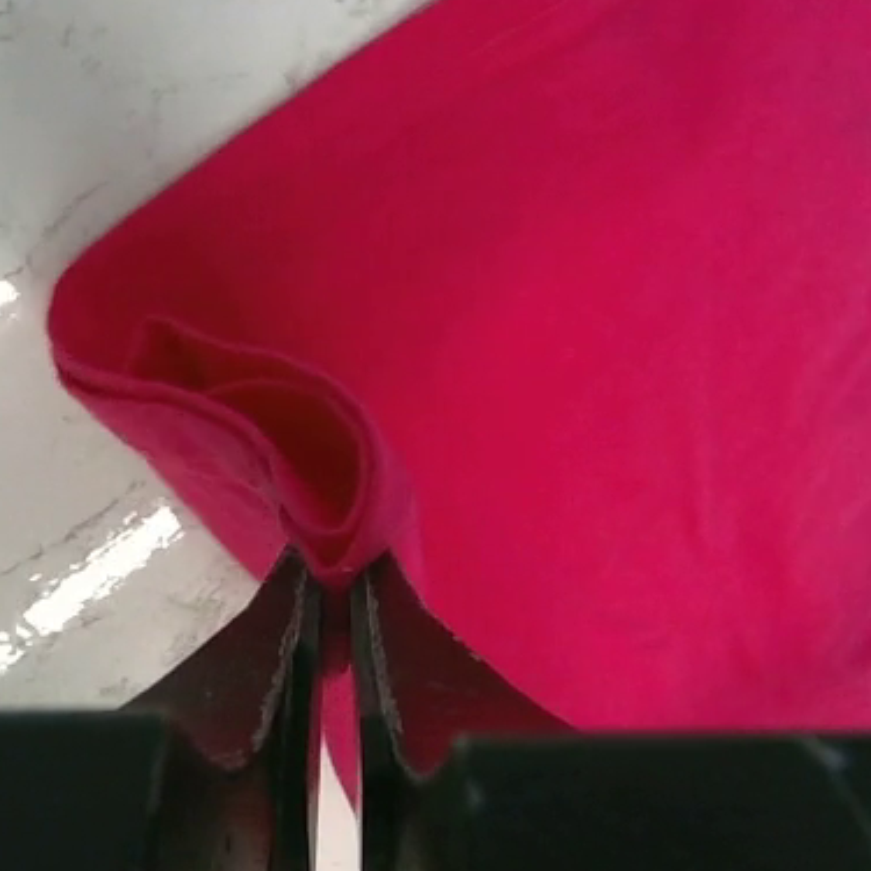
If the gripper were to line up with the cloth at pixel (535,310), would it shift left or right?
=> Right
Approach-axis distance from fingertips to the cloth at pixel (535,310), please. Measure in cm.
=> 10.7 centimeters
